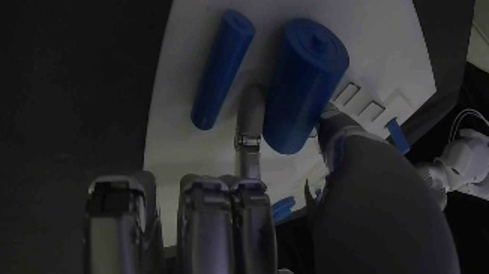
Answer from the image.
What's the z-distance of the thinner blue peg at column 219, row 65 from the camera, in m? 0.075 m.
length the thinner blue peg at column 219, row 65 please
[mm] 47 mm.
